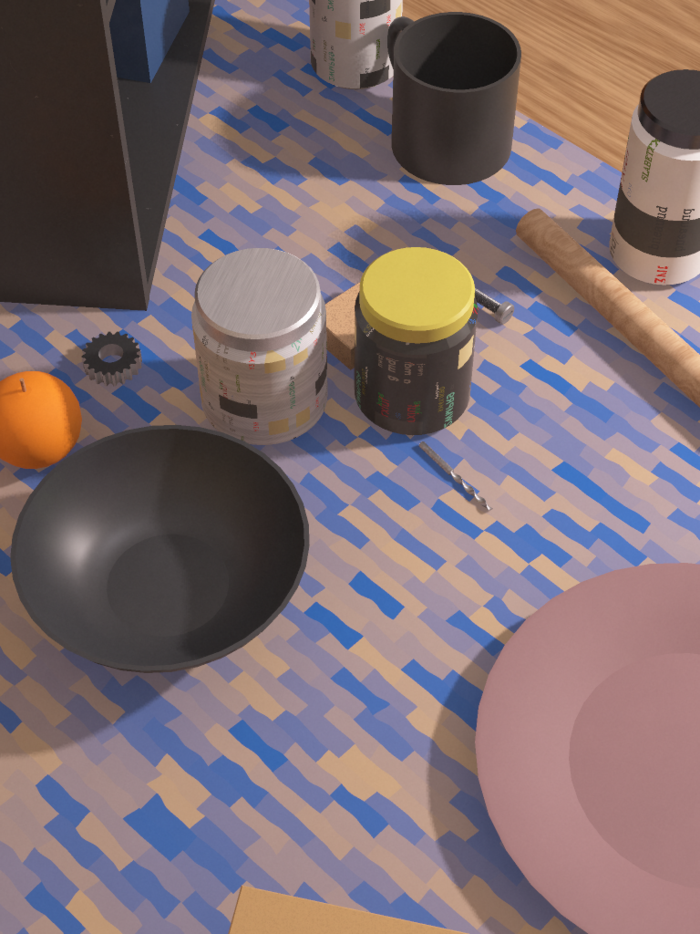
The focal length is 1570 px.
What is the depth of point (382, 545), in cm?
95.3
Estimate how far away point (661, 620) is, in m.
0.909
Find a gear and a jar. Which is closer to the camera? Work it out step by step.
Gear: pixel (111, 368), depth: about 102.6 cm
Jar: pixel (261, 346), depth: about 92.4 cm
Comparison: 92.4 < 102.6
Answer: jar
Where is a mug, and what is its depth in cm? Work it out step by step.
Location: (453, 119)
Endpoints: (454, 12), (454, 184)
Size in the image = 184 - 12 = 172 px
True size: about 12.4 cm
Distance from the camera = focal length * true size / size in the image = 1570 * 12.4 / 172 = 113.2 cm
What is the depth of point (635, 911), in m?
0.800
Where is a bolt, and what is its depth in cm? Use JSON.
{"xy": [495, 306], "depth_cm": 106.0}
